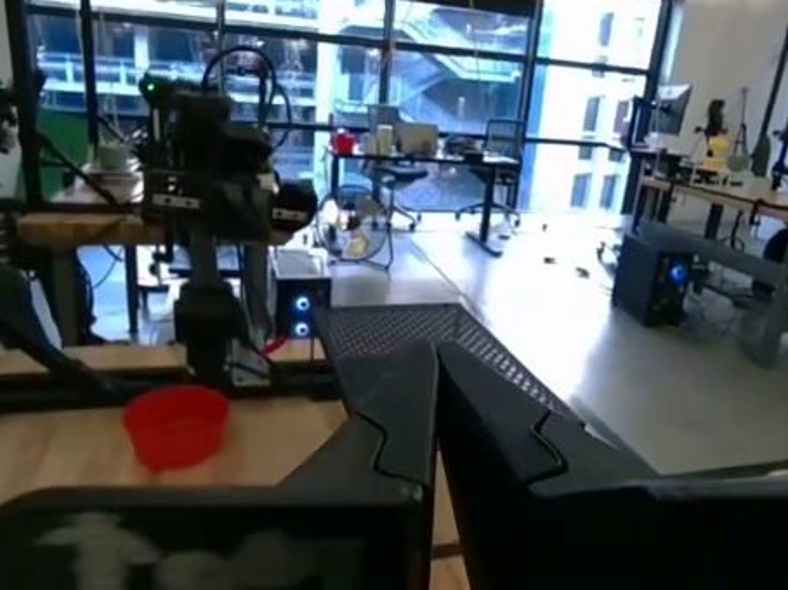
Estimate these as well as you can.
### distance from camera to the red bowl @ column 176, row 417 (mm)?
686 mm

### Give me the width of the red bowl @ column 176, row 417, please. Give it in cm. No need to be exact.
11 cm

